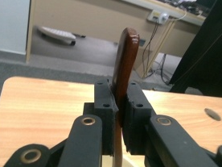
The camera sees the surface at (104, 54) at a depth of 203.8 centimeters.
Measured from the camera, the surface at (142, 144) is 8.5 centimeters away.
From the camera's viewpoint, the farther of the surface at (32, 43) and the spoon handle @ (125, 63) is the surface at (32, 43).
